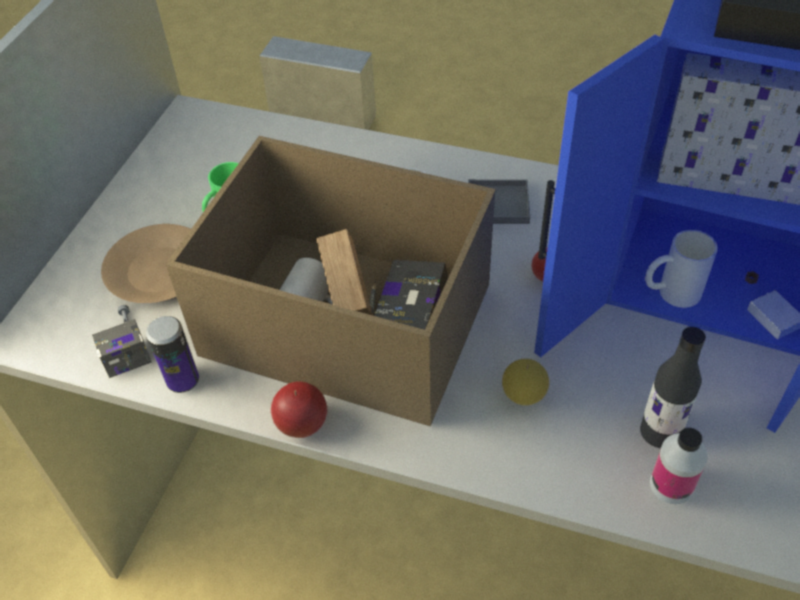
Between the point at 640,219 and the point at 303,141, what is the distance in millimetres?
670

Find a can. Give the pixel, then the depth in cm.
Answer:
(172, 354), 133.5 cm

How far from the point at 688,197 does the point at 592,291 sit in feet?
0.721

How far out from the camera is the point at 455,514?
2.208m

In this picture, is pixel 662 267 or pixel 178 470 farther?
pixel 178 470

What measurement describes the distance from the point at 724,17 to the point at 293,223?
795mm

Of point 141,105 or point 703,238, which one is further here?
point 141,105

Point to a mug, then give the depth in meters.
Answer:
(684, 271), 1.415 meters

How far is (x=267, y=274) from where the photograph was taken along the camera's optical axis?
5.134 feet

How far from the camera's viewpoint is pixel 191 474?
2.305 meters

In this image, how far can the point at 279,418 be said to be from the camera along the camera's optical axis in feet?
4.291

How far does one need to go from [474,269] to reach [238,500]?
1.157 metres

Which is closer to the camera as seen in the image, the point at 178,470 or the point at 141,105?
the point at 141,105

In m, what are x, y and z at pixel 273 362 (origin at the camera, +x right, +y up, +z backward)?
(-0.194, -0.096, -1.386)

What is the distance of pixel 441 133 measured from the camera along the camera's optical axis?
3138 millimetres

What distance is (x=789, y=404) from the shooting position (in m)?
1.270

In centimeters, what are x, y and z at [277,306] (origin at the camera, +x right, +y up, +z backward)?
(-17.2, -0.9, -126.7)

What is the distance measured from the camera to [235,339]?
4.514 ft

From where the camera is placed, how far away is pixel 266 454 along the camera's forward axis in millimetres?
2335
